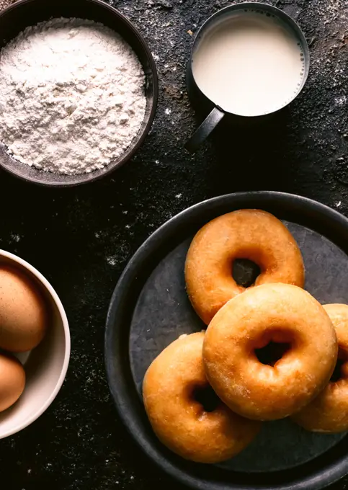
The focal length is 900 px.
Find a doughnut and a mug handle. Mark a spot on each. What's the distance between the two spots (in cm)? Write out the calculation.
Doughnut: at (277, 367), depth ≈ 52.6 cm
Mug handle: at (204, 129), depth ≈ 53.3 cm
Gap across the image ≈ 14.5 cm
Depth gap = 53.3 − 52.6 = 0.7 cm
Total distance = √(gap across the image² + depth gap²) = √(14.5² + 0.7²) = 14.5 cm
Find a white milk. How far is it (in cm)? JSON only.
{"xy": [248, 63], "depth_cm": 56.4}
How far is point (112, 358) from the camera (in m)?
0.570
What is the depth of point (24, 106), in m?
0.548
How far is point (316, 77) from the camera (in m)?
0.602
